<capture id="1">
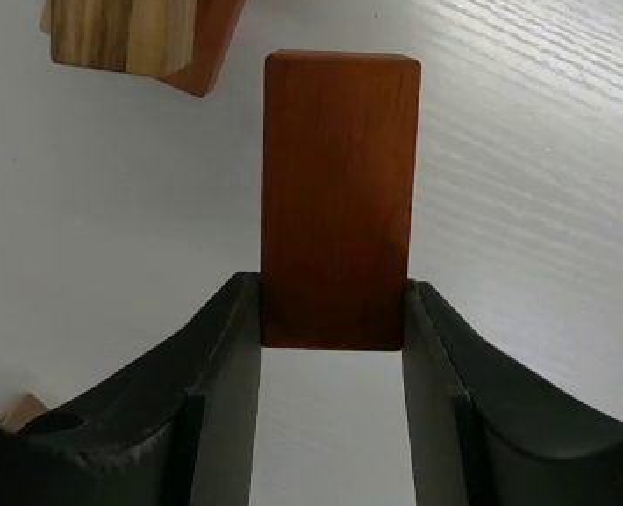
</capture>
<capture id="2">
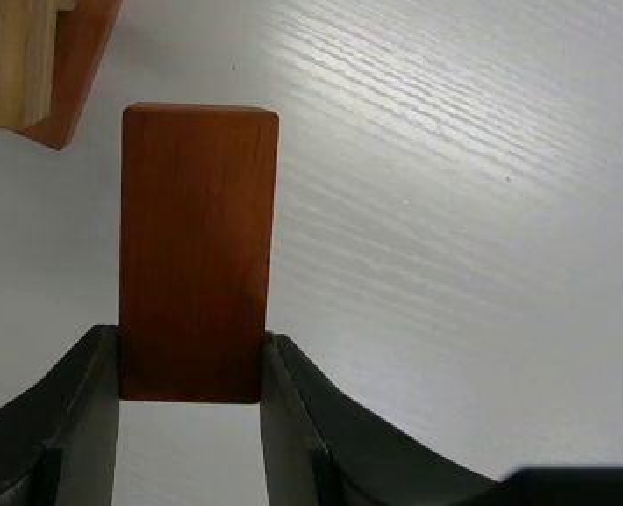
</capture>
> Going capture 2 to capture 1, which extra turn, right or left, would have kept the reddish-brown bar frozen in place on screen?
right
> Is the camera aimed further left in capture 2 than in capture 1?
no
